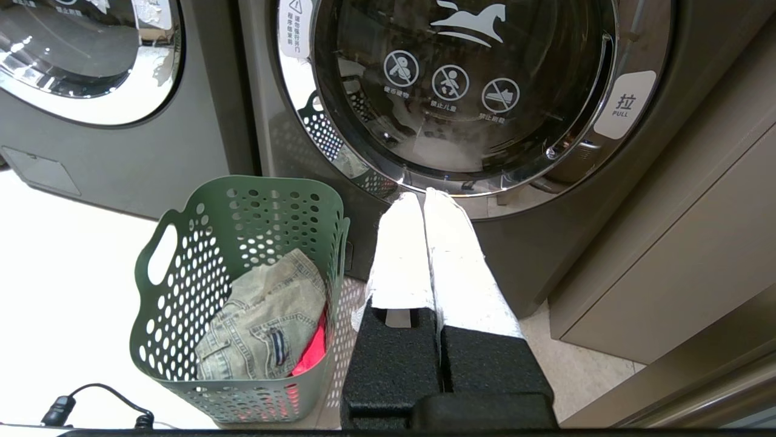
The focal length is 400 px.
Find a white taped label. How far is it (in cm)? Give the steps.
Location: (632, 90)
Edge pixels: (609, 137), (640, 71)
Size in pixels = sqrt((640 - 609)**2 + (137 - 71)**2) = 73 px
True size ~ 9.1 cm
Distance = focal length * true size / size in pixels = 400 * 9.1 / 73 = 49.9 cm
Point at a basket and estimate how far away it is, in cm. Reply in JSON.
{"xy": [251, 217], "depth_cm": 79.4}
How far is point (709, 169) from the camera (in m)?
0.555
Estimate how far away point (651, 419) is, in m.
0.417
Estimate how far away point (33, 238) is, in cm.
93.3
